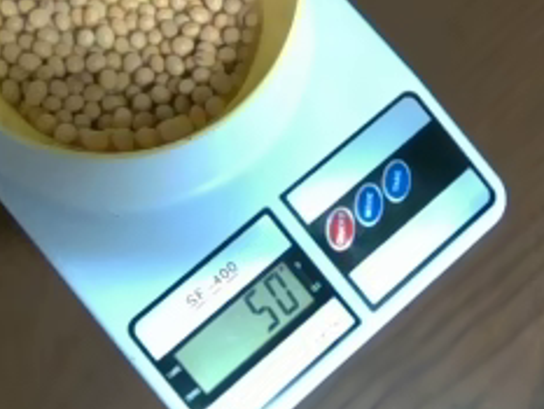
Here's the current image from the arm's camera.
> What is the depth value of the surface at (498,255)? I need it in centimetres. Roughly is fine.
31 centimetres
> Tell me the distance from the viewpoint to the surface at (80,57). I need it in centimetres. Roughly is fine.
26 centimetres
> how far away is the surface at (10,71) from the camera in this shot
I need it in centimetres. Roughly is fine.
25 centimetres
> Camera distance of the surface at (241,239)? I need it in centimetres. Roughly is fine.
28 centimetres
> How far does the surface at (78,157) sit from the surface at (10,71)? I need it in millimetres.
60 millimetres
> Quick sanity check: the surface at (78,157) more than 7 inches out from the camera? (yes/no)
yes
